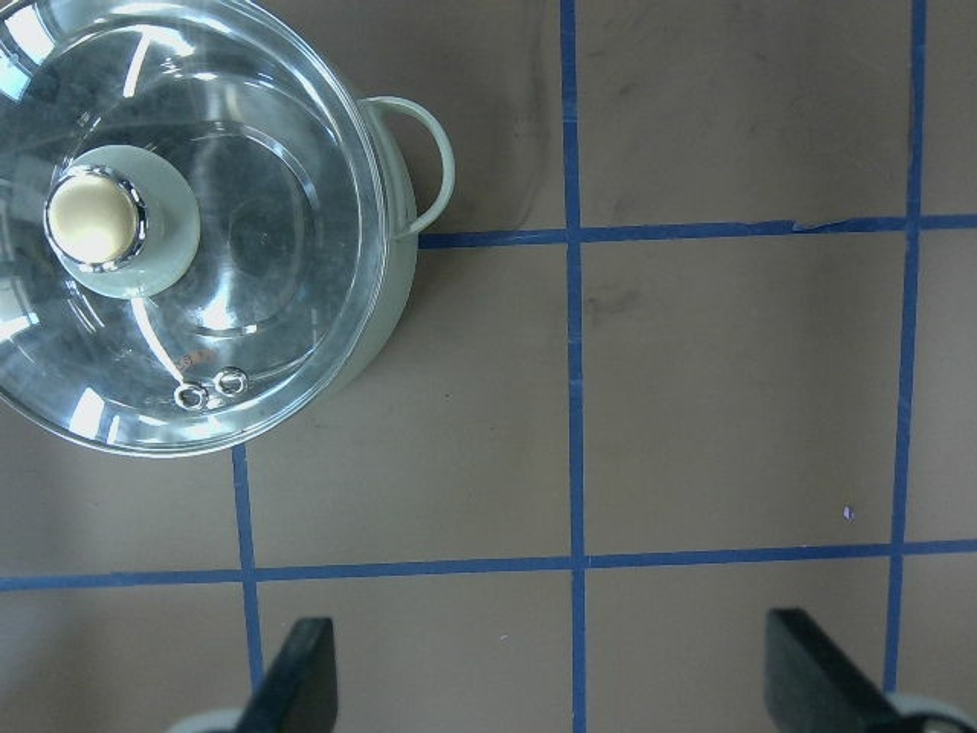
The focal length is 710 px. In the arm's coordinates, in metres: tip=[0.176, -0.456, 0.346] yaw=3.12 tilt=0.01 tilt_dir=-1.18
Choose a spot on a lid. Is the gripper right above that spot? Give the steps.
Lid: at (231, 260)
Where the gripper would land: (511, 405)
Gap right in the image ≈ -0.150 m
Gap up in the image ≈ 0.098 m
Image right, in the arm's axes = (cos(yaw), sin(yaw)) = (cos(3.12), sin(3.12)) = (-1.000, 0.022)
Image up, in the arm's axes = (-sin(yaw), cos(yaw)) = (-0.022, -1.000)
Move = gap right × image right + gap up × image up = -0.150 × (-1.000, 0.022) + 0.098 × (-0.022, -1.000) = (0.148, -0.101) m
New position = tip + move = (0.176, -0.456) + (0.148, -0.101) = (0.324, -0.557) m
Distance to move = √(0.148² + (-0.101)²) = 0.179 m
Lined up (within 0.02 m)? 0.179 ≥ 0.02, so no
